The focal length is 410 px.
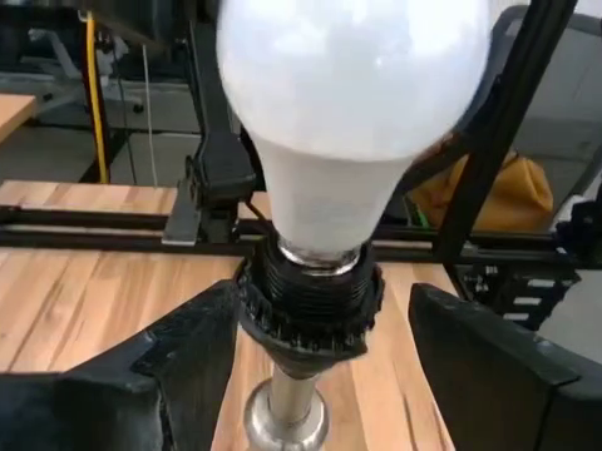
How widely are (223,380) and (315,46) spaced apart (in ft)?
0.24

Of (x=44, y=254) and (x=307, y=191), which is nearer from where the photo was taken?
(x=307, y=191)

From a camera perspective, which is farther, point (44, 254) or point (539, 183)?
point (539, 183)

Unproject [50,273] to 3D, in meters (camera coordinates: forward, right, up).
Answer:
(0.552, -0.356, -0.069)

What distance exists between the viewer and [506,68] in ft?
1.62

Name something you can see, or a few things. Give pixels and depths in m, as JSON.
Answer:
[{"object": "bulb", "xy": [354, 114], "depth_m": 0.076}]

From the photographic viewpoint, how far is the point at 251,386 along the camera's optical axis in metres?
0.46

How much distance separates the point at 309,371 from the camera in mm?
144

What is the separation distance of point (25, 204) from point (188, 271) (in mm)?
313

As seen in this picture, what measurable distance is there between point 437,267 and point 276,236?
602 millimetres

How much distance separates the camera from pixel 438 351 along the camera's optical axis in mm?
85

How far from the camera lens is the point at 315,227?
0.11m

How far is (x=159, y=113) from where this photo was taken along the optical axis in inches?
93.31

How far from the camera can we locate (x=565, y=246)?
0.72m

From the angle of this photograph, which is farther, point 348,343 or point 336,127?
point 348,343

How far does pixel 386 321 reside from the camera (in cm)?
56.9

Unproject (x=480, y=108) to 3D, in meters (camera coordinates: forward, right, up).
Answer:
(0.538, 0.231, 0.151)

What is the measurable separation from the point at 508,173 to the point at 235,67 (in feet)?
3.77
